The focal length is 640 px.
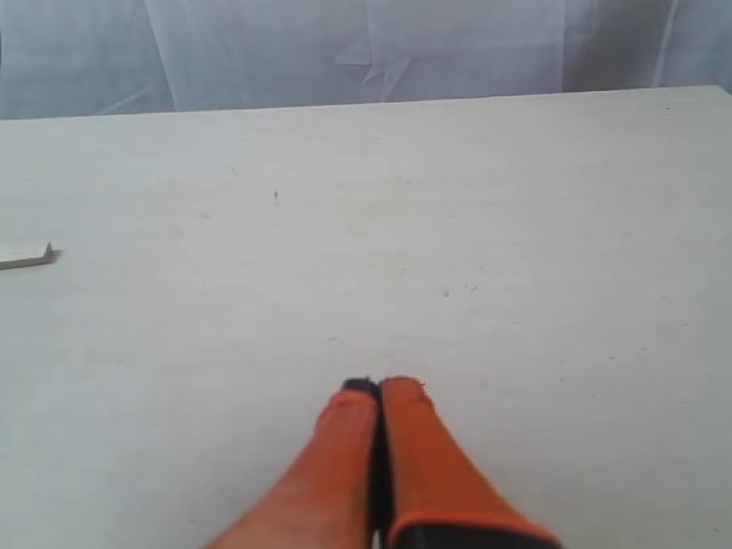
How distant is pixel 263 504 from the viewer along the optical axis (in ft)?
0.252

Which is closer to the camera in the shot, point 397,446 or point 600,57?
point 397,446

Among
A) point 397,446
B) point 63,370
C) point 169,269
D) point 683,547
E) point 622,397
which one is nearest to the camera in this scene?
point 397,446

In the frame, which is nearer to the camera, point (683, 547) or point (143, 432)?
point (683, 547)

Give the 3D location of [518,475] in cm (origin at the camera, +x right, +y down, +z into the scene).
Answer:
(7.2, 9.5, 30.7)

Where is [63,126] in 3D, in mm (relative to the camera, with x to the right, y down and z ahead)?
(-301, -147, 648)

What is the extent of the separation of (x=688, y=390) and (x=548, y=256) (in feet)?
0.426

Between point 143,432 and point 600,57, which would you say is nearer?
point 143,432

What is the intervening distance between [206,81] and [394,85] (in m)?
0.224

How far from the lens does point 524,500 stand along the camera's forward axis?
11.67 inches

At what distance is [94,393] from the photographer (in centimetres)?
36.4

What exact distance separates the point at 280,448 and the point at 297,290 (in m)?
0.123

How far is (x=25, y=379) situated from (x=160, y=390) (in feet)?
0.266

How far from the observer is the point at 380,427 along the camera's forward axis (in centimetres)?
10.0

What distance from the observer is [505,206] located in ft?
1.606

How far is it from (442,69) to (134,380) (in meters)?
0.520

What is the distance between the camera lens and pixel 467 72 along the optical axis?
736mm

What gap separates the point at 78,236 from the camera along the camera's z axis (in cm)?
49.0

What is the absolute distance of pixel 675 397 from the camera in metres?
0.336

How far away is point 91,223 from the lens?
0.504 metres

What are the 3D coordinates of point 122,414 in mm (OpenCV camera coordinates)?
(-130, 74, 352)

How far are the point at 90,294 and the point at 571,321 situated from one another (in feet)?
1.019

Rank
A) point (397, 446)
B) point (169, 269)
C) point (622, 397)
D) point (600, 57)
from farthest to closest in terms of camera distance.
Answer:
point (600, 57)
point (169, 269)
point (622, 397)
point (397, 446)
